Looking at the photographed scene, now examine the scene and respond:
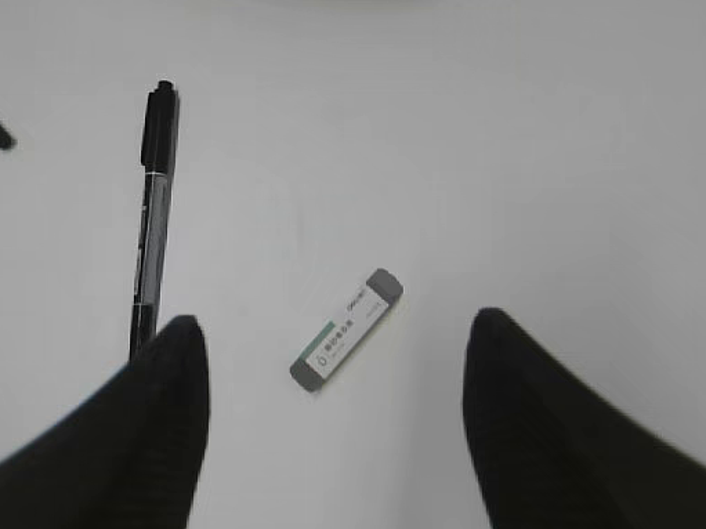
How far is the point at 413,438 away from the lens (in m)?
0.308

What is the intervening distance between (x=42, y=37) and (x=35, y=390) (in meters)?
0.176

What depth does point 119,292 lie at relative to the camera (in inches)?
12.44

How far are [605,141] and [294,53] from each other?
0.164 m

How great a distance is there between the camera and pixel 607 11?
1.164 feet

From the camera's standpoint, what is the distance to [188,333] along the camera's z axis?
10.9 centimetres

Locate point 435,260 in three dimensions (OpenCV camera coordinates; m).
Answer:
(0.040, -0.002, 0.324)

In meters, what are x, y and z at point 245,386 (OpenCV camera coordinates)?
(-0.049, 0.055, 0.309)

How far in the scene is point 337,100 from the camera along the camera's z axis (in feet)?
1.113

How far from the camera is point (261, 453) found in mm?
304

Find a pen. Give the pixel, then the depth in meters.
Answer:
[154, 214], 0.317 meters

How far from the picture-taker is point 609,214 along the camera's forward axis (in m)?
0.331

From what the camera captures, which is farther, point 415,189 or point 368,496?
point 415,189

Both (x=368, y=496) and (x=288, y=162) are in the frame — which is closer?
(x=368, y=496)

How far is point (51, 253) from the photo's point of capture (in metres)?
0.318

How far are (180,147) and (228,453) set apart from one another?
14.7cm

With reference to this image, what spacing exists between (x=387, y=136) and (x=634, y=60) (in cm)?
13.6
